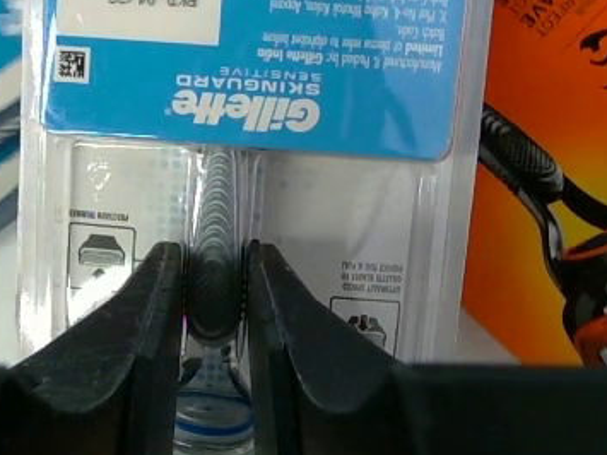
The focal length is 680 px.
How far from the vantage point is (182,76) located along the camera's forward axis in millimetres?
124

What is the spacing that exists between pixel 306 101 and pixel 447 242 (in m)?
0.043

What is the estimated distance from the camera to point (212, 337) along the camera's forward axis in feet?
0.460

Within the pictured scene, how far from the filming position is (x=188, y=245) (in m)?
0.146

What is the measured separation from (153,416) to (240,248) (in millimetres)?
64

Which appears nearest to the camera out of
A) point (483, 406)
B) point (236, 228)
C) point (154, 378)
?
point (483, 406)

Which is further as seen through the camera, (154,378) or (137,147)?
(137,147)

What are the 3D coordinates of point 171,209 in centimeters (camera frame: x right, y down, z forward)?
(-2.9, -0.4, 14.8)

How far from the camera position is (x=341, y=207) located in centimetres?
14.5

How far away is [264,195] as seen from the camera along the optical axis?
144mm

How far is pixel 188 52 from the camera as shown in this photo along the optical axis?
123 mm

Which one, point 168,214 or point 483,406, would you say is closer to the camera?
point 483,406

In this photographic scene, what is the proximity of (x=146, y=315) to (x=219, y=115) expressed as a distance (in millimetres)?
46

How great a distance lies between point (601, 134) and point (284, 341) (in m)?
0.152

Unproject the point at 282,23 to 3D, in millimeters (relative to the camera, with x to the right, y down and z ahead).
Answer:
(-4, -38, 123)

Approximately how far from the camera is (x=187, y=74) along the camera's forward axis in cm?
12.4

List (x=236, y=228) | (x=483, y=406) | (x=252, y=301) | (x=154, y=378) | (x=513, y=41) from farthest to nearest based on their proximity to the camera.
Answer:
(x=513, y=41) > (x=236, y=228) > (x=252, y=301) > (x=154, y=378) > (x=483, y=406)

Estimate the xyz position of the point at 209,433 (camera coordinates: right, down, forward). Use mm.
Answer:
(-21, 45, 150)

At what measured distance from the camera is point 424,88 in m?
0.128

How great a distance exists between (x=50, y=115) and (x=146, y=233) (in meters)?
0.036

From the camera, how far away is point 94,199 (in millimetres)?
146

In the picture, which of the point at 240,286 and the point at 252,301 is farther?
the point at 240,286

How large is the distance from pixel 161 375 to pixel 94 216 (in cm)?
6.7
